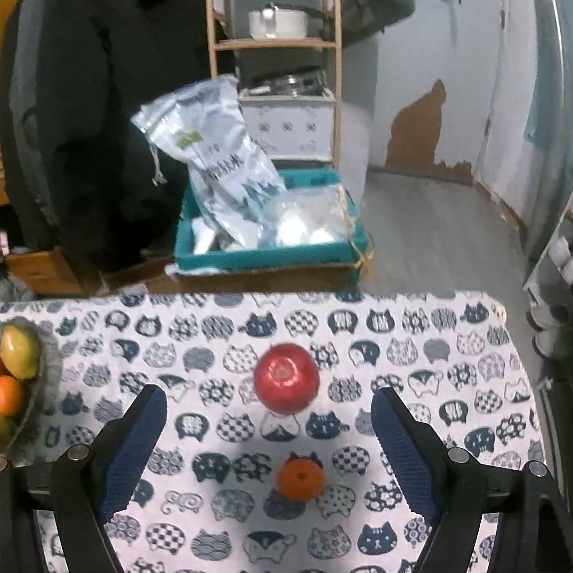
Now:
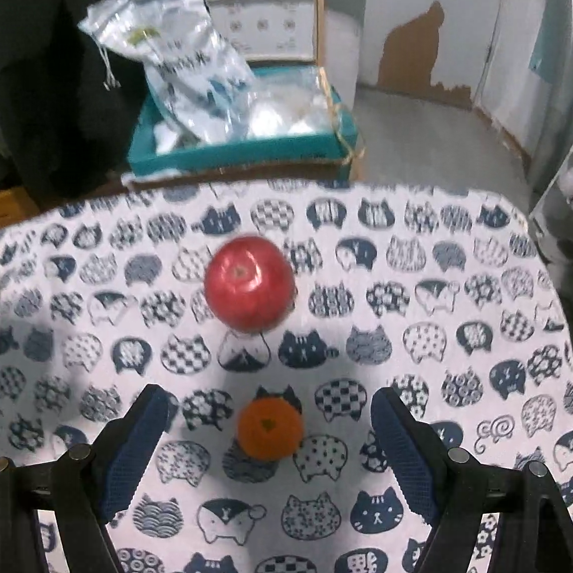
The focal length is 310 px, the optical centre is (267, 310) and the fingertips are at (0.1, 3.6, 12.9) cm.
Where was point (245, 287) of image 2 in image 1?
[286, 383]
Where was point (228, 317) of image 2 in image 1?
[271, 403]
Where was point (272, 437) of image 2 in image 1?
[303, 485]
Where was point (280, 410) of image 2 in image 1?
[309, 467]
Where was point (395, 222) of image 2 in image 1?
[394, 326]
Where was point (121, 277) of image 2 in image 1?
[181, 364]
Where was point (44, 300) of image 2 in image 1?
[113, 376]
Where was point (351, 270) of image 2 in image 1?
[359, 366]
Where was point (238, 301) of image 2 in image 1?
[280, 393]
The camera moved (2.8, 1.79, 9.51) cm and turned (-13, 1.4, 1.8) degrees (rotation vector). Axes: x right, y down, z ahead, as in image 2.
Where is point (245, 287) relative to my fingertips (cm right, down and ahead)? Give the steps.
Same point in image 1: (286, 383)
Lens distortion: small
Corrected for the turn = (286, 383) rotated by (13, -1.4, -1.8) degrees = (279, 311)
Parallax in x = 279 - 245 = 34 px
Pixels from centre = 279 - 267 = 12 px
Depth = (focal length × move right - pixels from centre × move ahead) / parallax = (310 × 2.8 - 12 × 9.51) / 34 = (868 - 114.12) / 34 = 753.88 / 34 = 22.2 cm
Right of the camera = (x - centre x) × depth / focal length = (245 - 267) × 22.2 / 310 = -1.6 cm
Down from the camera = (y - centre y) × depth / focal length = (287 - 310) × 22.2 / 310 = -1.6 cm
Offset = (right, down, depth) - fingertips = (-1.6, -1.6, 22.2) - (0.1, 3.6, 12.9) = (-1.7, -5.2, 9.3) cm
Between the fingers? no
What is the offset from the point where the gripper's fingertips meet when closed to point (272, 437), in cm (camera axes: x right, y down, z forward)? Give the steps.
Same point in image 1: (303, 485)
Lens distortion: too large to triangulate
Depth ≈ 18.4 cm
Right of the camera ≈ 0.3 cm
Down from the camera ≈ 8.0 cm
Offset = (right, down, depth) - fingertips = (0.3, 8.0, 18.4) - (0.1, 3.6, 12.9) = (0.2, 4.4, 5.5) cm
Between the fingers? no
